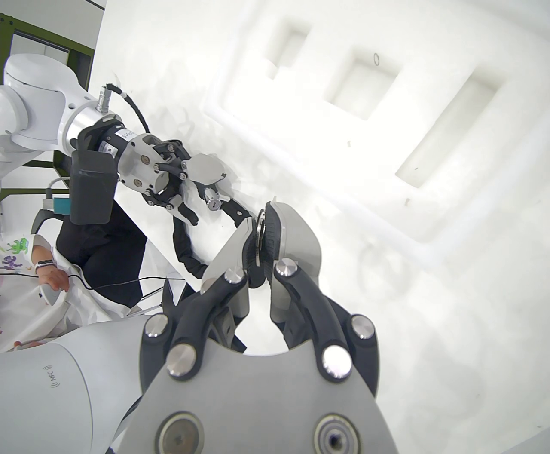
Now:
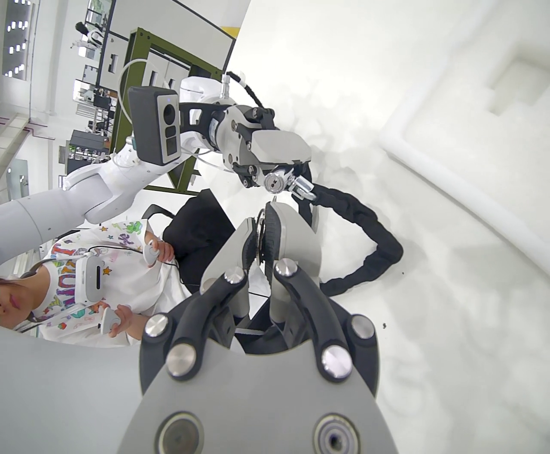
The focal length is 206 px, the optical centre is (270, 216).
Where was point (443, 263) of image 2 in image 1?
hidden
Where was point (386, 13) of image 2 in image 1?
out of view
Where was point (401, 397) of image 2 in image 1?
[269, 317]
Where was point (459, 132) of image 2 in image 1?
[253, 96]
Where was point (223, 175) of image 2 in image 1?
hidden
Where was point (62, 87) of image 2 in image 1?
out of view
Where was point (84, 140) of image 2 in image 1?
out of view
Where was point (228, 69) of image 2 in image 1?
[95, 52]
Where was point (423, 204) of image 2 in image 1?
[253, 160]
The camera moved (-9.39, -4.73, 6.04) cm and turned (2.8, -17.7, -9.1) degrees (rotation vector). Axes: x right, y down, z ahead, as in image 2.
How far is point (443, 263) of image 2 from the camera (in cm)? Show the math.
Same point in image 1: hidden, so can't triangulate
Estimated depth ≈ 20.4 cm
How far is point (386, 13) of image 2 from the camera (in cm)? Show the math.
Same point in image 1: out of view, so can't triangulate
Estimated depth ≈ 24.0 cm
